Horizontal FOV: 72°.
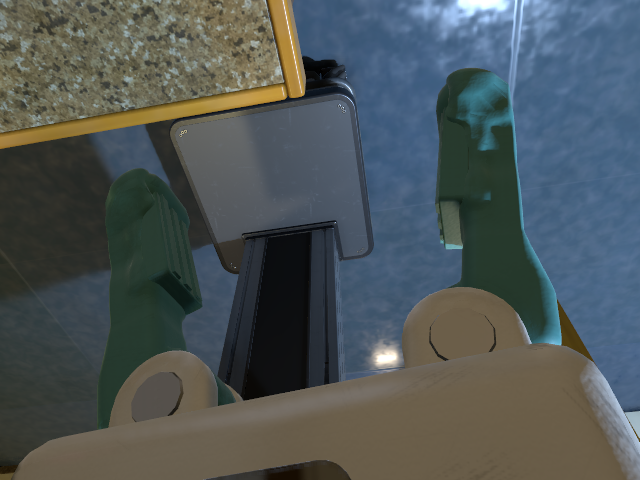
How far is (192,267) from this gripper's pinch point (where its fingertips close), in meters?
0.042

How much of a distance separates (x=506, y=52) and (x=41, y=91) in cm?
103.6

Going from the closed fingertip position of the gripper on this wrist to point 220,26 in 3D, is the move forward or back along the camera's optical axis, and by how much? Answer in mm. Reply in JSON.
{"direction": "forward", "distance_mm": 214}

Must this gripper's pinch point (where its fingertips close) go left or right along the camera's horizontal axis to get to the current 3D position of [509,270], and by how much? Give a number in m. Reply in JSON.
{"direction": "right", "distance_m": 0.036}

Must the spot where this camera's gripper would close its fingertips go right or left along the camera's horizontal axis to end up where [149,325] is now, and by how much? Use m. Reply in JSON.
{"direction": "left", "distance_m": 0.028}

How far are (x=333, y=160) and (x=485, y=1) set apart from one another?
504 millimetres

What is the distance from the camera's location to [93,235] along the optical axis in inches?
55.56

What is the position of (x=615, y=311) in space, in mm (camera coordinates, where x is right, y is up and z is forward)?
(1090, -264, 1633)

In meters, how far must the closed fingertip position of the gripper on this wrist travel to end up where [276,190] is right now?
0.911

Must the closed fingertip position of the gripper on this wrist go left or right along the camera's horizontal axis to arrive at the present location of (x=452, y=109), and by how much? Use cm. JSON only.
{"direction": "right", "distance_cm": 3.5}

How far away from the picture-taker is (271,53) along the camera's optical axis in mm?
347

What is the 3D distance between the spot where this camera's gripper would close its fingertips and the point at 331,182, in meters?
0.896

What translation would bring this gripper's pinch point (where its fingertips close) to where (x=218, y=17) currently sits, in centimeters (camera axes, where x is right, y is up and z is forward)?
(-7.0, 14.3, 21.0)

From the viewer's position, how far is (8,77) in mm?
358

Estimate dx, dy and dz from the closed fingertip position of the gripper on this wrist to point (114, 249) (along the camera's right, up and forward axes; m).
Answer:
(-0.044, -0.026, -0.015)

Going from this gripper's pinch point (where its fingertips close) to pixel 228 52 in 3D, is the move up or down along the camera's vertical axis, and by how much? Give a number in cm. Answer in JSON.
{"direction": "up", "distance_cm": 12.3}

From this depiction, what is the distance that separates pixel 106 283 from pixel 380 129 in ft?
3.507

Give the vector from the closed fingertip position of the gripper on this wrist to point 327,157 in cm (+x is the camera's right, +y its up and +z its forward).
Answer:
(2.2, 15.7, 85.0)

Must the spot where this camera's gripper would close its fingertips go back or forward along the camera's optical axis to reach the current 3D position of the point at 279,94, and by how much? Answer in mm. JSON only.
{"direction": "forward", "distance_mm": 246}

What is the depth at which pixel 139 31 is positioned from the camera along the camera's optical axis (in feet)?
1.104
